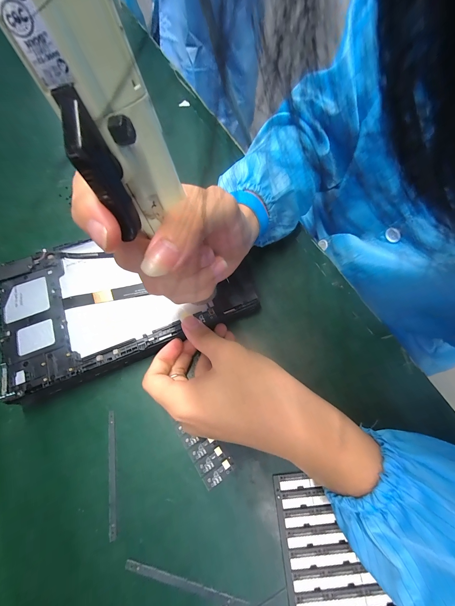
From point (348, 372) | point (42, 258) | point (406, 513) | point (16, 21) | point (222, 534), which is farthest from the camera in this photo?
point (42, 258)

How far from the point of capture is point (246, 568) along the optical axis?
6.47 inches

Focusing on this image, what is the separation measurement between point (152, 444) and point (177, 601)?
105mm

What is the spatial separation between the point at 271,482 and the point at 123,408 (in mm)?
149

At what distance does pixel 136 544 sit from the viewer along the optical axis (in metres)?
0.170

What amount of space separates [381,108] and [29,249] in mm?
431

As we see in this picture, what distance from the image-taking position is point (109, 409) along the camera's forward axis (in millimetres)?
212

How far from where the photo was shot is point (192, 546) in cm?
17.0

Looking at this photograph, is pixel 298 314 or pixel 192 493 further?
pixel 298 314

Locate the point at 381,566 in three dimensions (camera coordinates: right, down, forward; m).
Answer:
(0.087, 0.149, 0.120)

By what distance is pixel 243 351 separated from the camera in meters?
0.175

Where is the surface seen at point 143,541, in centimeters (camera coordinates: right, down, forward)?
(-6.5, 18.7, 17.1)

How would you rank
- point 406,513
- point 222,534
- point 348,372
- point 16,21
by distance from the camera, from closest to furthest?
1. point 16,21
2. point 406,513
3. point 222,534
4. point 348,372

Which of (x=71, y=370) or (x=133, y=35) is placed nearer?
(x=71, y=370)

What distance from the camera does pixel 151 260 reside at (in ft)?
0.388

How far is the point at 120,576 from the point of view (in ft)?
0.537

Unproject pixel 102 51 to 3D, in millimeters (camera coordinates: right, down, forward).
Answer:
(-43, -85, 83)

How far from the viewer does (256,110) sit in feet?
2.434

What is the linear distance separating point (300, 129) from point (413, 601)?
1.272 ft

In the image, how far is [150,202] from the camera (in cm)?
11.9

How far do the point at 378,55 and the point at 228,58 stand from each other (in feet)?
1.834

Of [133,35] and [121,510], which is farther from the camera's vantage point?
[133,35]

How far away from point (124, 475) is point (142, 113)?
0.250 meters
